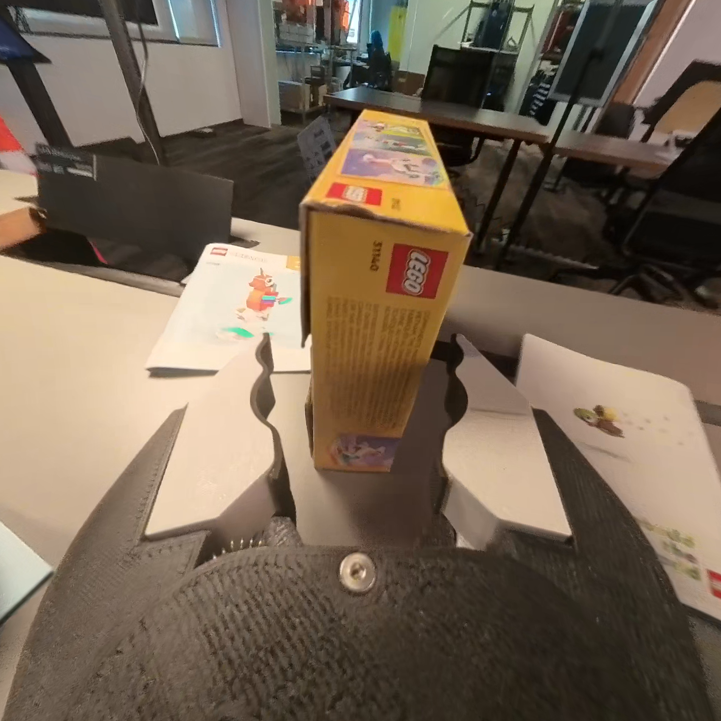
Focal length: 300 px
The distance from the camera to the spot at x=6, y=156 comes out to 95.4cm.
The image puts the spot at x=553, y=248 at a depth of 230.5cm.
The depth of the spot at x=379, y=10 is 463.6cm.
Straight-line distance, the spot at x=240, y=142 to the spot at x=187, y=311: 438.3cm.
